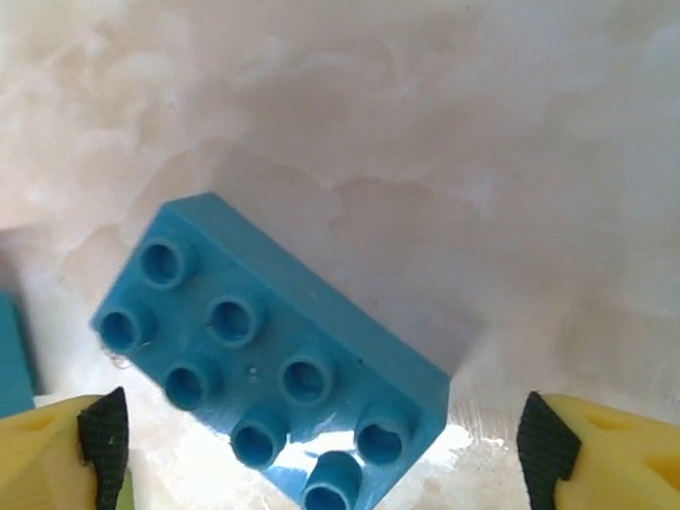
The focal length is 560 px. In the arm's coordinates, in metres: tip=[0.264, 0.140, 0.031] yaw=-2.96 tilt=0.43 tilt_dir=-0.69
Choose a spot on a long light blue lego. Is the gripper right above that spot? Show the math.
Long light blue lego: at (322, 401)
Going straight down, the gripper lands at: (330, 407)
Error right in the image ≈ -0.001 m
Error up in the image ≈ 0.002 m
Image right, in the arm's axes = (cos(yaw), sin(yaw)) = (cos(-2.96), sin(-2.96)) = (-0.984, -0.181)
Image up, in the arm's axes = (-sin(yaw), cos(yaw)) = (0.181, -0.984)
Move = error right × image right + error up × image up = -0.001 × (-0.984, -0.181) + 0.002 × (0.181, -0.984) = (0.001, -0.002) m
New position = tip + move = (0.264, 0.140) + (0.001, -0.002) = (0.265, 0.138) m
Length of the move = √(0.001² + (-0.002)²) = 0.002 m
Lined up (within 0.02 m)? 0.002 < 0.02, so yes
